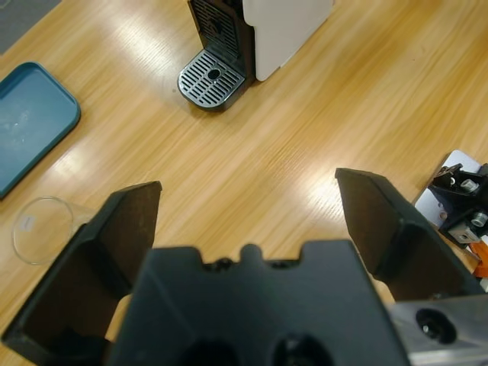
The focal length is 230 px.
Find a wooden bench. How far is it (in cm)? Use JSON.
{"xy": [306, 137], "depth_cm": 32.6}
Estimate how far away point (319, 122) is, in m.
0.33
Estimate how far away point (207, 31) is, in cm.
29.1
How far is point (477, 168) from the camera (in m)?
0.30
